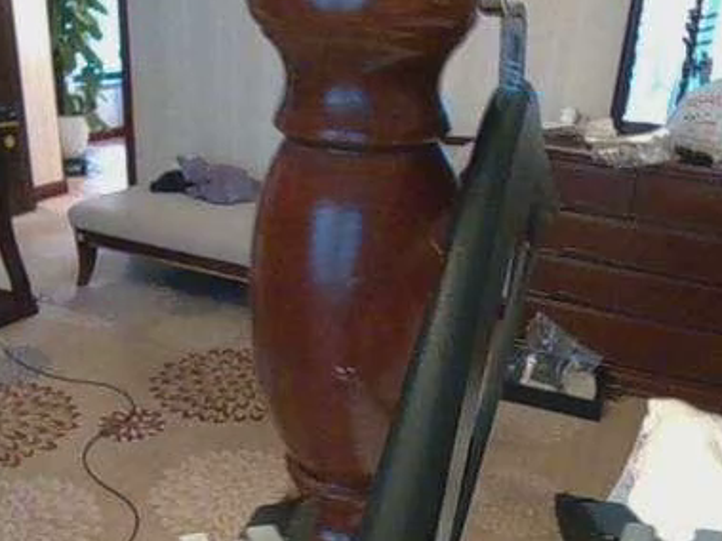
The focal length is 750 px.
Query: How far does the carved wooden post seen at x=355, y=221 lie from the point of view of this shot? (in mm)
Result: Roughly 243 mm.
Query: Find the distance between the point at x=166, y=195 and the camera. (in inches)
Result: 140.8 in from the camera.
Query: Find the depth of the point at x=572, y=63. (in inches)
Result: 121.5 in from the camera.
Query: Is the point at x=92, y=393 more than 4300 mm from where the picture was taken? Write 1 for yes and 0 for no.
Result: 0
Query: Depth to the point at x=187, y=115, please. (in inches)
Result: 152.8 in.
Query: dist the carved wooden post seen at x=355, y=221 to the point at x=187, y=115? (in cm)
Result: Close to 381.2 cm.
